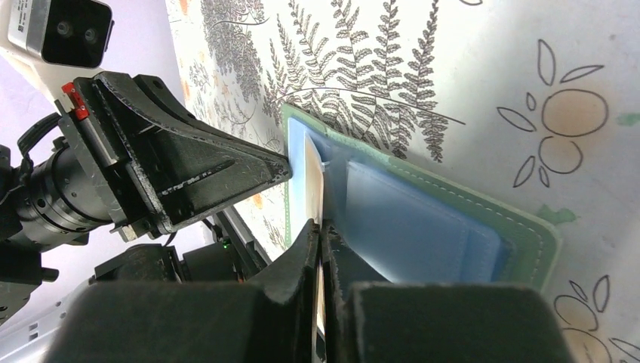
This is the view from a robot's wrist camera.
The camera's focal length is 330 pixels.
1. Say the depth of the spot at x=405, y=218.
approx. 12.7 cm
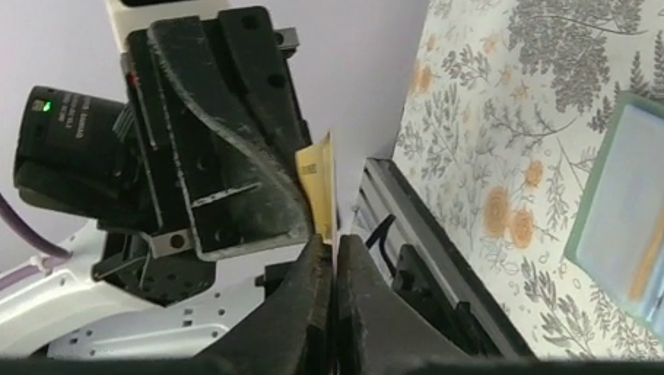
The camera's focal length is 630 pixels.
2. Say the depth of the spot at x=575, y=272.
approx. 37.8 cm
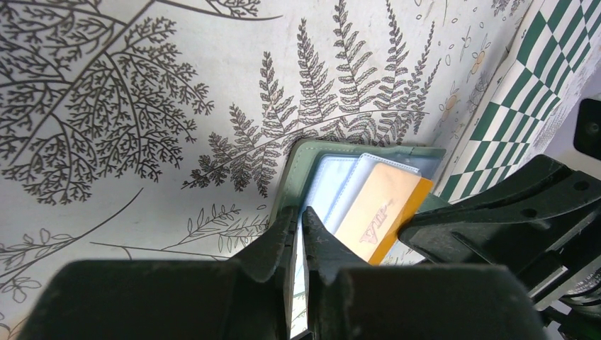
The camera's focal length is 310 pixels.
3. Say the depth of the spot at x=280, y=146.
approx. 12.7 cm
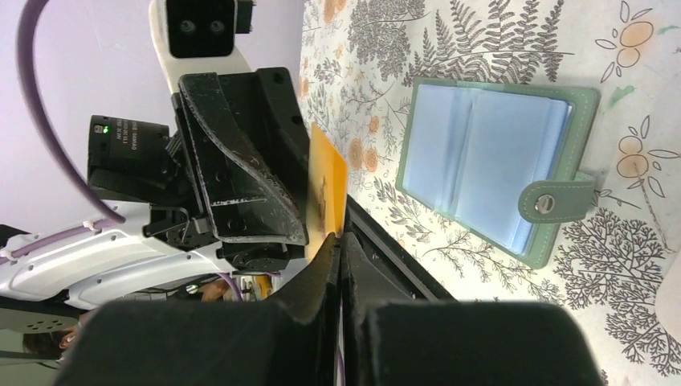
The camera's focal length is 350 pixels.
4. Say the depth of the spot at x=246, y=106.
approx. 22.3 cm
